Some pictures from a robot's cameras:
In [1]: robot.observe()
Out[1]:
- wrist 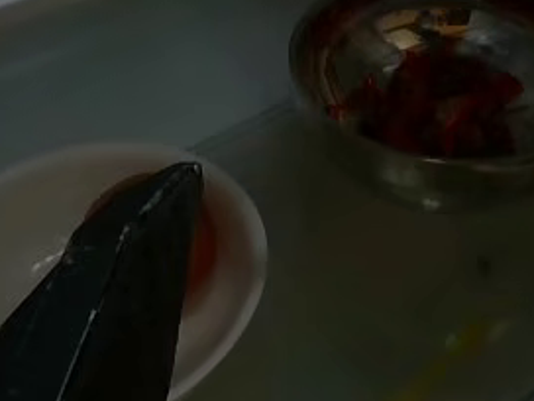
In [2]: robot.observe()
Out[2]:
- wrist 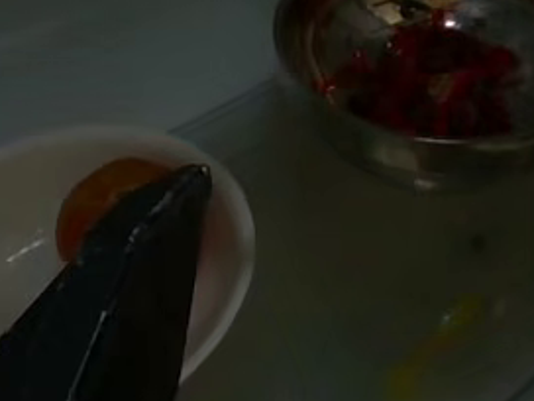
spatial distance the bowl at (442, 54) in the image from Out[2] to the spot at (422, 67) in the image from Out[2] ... 15 millimeters
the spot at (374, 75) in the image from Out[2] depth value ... 453 millimeters
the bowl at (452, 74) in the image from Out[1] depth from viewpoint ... 474 millimeters
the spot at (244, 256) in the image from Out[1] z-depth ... 391 millimeters
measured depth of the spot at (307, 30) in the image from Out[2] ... 441 millimeters
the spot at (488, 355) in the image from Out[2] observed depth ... 413 millimeters
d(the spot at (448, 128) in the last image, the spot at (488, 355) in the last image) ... 122 millimeters
